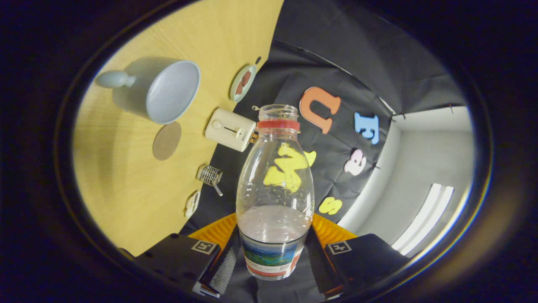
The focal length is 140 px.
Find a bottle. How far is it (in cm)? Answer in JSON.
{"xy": [275, 186], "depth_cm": 8.8}
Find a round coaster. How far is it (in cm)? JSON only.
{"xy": [169, 135], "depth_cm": 26.1}
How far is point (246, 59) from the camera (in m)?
0.41
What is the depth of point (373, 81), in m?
0.69
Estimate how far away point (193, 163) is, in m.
0.51
